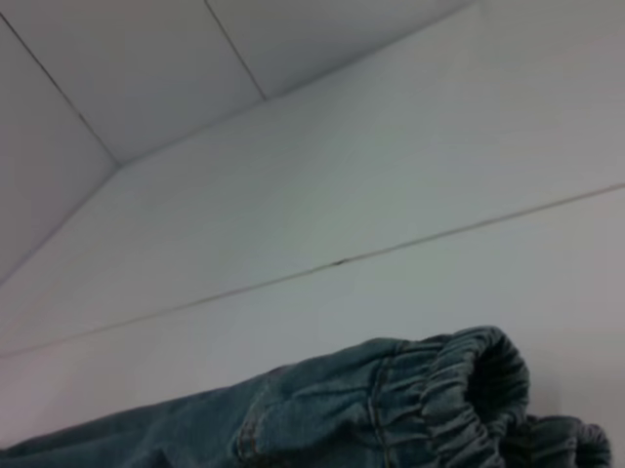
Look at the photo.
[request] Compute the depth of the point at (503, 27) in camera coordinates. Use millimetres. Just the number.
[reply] 715
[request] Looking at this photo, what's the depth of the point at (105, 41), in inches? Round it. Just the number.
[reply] 39
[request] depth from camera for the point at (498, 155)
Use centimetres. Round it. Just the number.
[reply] 47
